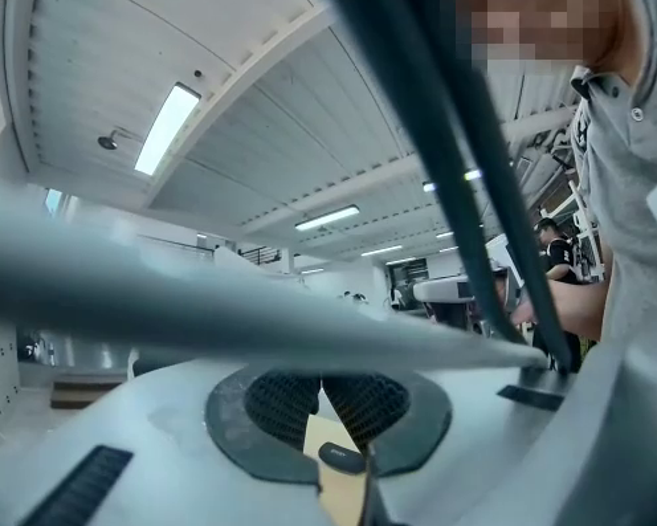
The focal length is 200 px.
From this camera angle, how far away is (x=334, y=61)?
3.337 ft

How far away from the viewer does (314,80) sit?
3.792ft

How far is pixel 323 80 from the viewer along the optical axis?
1165mm

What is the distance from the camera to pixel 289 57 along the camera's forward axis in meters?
0.944
